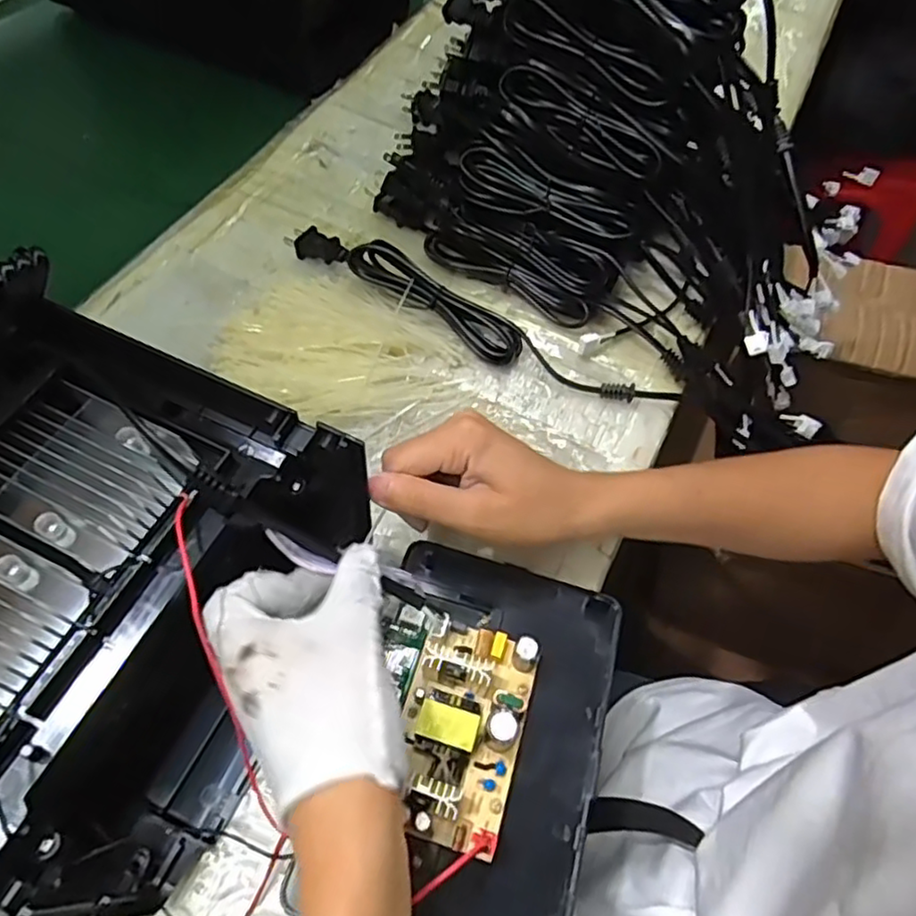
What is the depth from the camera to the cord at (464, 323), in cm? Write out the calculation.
Opposite edges: (302, 233), (629, 403)
Physical size across the view ~ 27.0 cm
Apparent size = sqrt((629 - 302)**2 + (403 - 233)**2) = 369 px
Focal length ~ 650 px
Distance = focal length * physical size / apparent size = 650 * 27.0 / 369 = 47.6 cm
